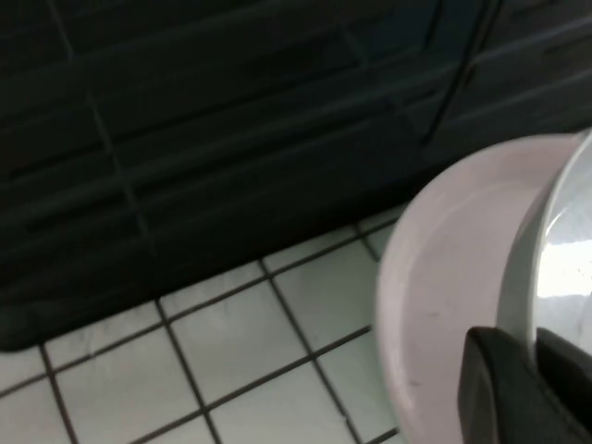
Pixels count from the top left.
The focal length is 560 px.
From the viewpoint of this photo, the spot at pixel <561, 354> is 4 inches away.
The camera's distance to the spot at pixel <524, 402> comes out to 3 inches.
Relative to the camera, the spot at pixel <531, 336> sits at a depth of 4 inches.
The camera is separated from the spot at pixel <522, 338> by 4 inches.
